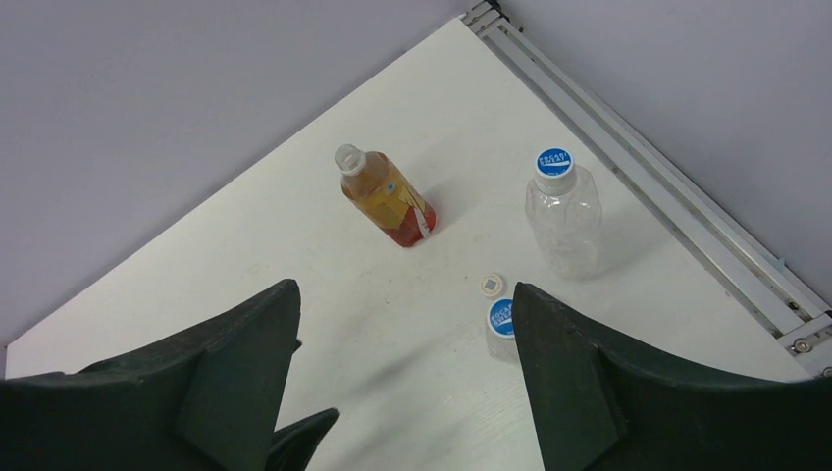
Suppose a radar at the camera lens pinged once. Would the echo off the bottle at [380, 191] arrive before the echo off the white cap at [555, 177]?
no
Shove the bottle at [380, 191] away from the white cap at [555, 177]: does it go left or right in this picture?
left
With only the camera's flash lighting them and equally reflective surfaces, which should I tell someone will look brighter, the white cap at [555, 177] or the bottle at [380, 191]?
the white cap
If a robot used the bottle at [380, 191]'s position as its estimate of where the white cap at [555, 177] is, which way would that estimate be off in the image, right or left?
left
